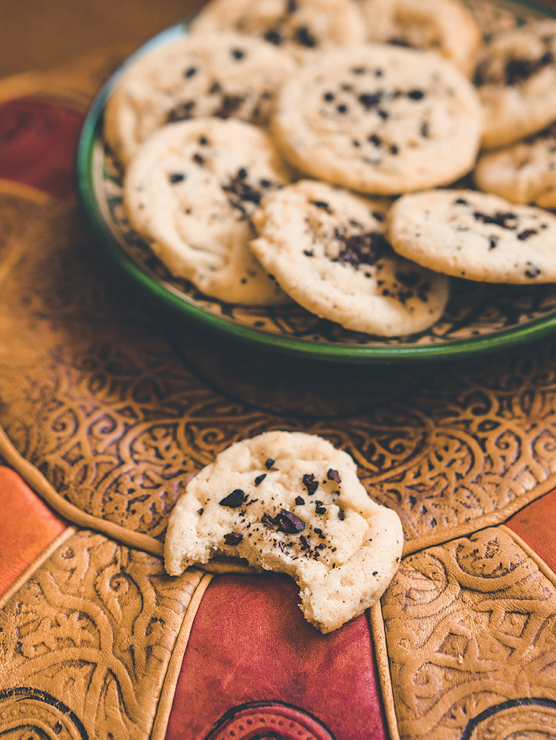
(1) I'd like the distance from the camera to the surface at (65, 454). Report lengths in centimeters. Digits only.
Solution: 25.3
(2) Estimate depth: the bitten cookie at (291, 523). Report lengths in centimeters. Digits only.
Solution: 22.4
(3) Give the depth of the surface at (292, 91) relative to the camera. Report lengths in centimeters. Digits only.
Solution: 29.5
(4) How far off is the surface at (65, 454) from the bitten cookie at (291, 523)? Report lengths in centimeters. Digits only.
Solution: 8.1
